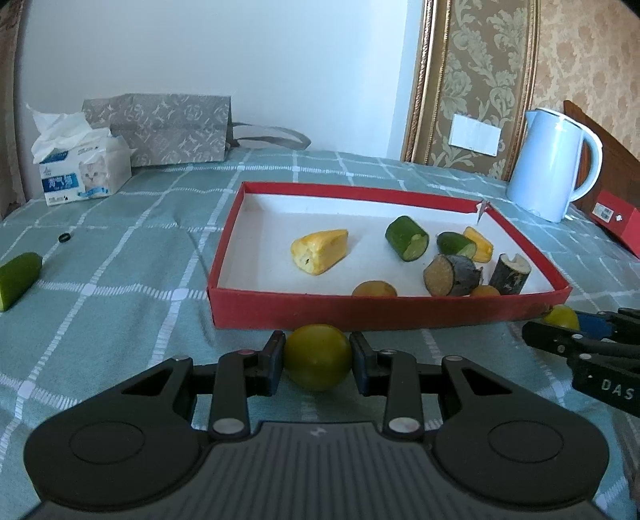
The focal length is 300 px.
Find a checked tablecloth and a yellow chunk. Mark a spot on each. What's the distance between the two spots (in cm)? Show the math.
Checked tablecloth: at (120, 288), depth ~ 19.8 cm
Yellow chunk: at (320, 252), depth ~ 22.7 cm
Difference across the image ~ 15.9 cm
Depth difference = 22.7 - 19.8 = 2.9 cm
Straight-line distance = sqrt(difference across the image**2 + depth difference**2) = sqrt(15.9**2 + 2.9**2) = 16.2 cm
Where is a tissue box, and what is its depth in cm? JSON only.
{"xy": [80, 168], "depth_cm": 29.8}
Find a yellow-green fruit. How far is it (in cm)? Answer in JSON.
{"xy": [318, 356], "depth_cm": 12.5}
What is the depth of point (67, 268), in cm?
20.6
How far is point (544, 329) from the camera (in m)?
0.151
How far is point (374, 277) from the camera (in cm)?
24.5
